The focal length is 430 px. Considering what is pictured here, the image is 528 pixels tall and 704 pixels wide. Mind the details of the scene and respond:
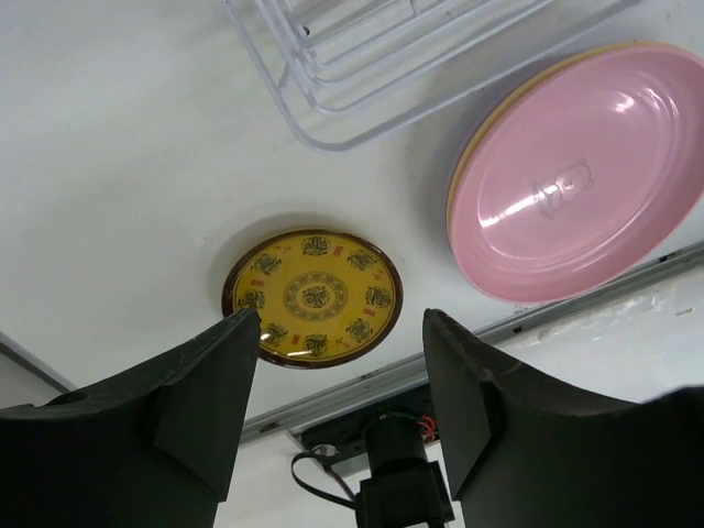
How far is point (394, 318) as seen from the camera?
0.381 meters

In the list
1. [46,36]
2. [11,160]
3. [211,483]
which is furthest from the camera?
[11,160]

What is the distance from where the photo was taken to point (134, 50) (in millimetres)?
253

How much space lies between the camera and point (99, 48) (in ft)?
0.821

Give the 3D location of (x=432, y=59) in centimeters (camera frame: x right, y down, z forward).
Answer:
(5.0, -13.5, 27.4)

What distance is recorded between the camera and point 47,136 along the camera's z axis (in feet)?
0.898

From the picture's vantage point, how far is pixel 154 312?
0.365 meters

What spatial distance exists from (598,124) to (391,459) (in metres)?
0.348

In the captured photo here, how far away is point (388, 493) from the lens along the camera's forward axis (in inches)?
14.78

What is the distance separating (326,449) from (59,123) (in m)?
0.422

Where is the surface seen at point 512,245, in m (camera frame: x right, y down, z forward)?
(0.133, -0.021, 0.364)

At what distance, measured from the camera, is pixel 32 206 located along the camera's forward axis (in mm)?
299

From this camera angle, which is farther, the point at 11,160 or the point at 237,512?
the point at 237,512

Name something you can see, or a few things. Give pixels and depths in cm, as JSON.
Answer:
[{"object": "yellow patterned plate", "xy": [314, 296], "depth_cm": 37.2}]

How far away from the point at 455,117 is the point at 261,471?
454mm

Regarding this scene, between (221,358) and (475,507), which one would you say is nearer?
(475,507)

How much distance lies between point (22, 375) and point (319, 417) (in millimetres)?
306

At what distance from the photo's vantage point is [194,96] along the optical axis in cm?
27.1
